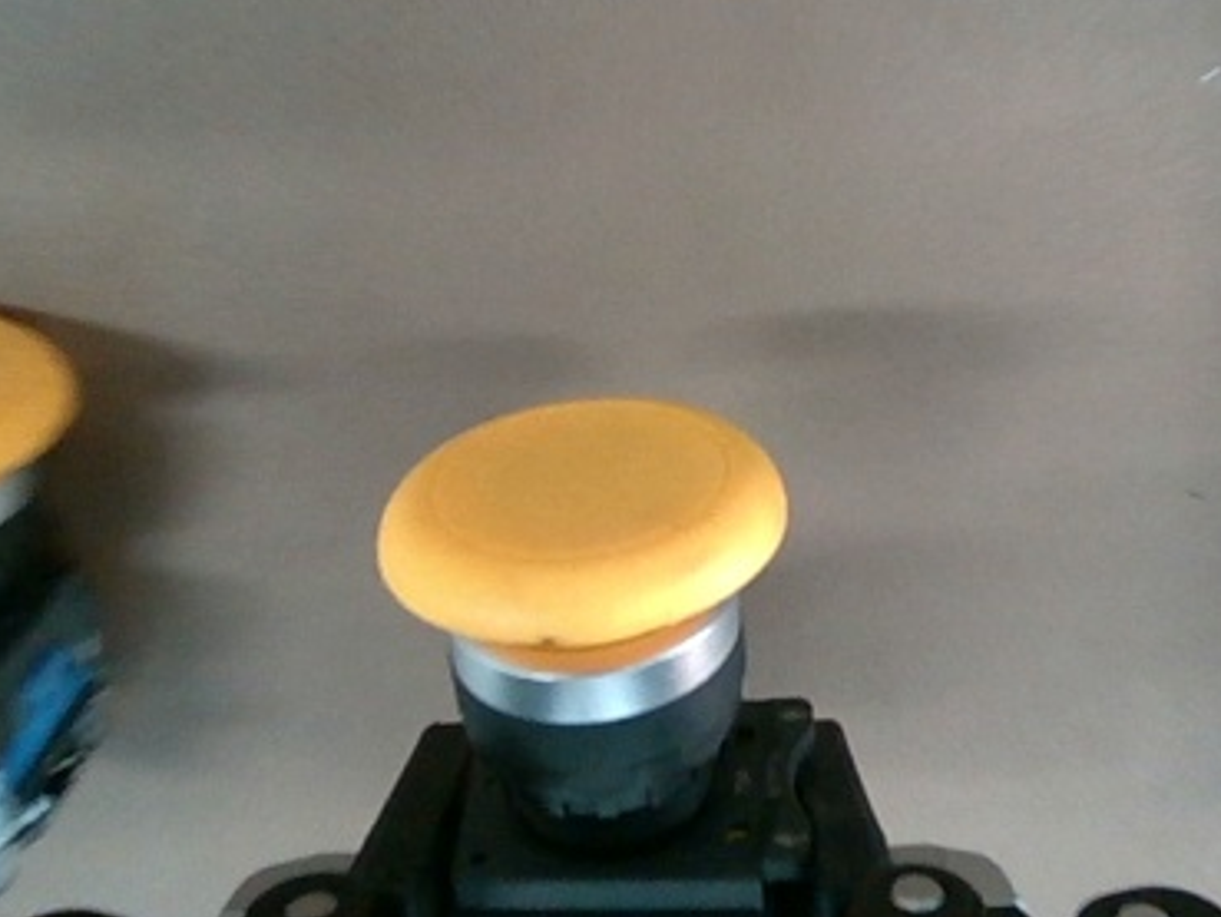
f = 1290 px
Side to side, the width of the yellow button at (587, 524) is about 3.9 cm.
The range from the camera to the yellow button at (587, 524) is 12.1 cm.
